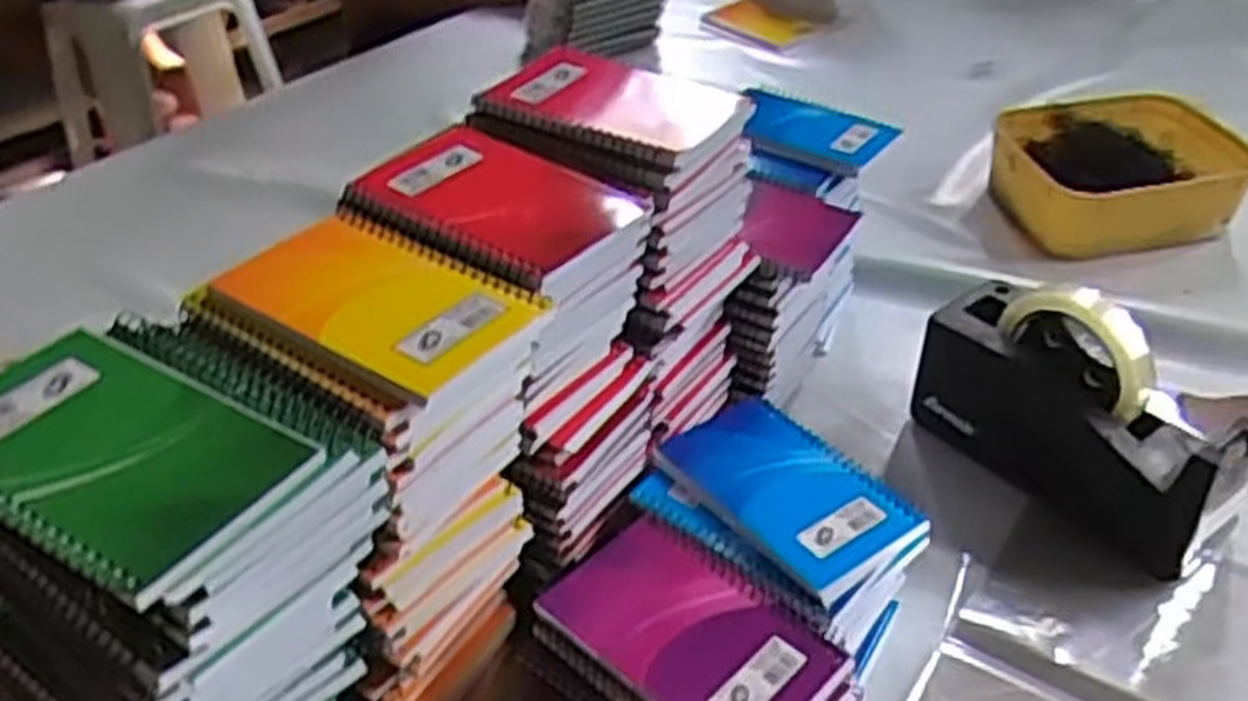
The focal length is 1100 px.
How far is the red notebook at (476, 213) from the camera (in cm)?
53.6
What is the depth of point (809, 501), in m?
0.58
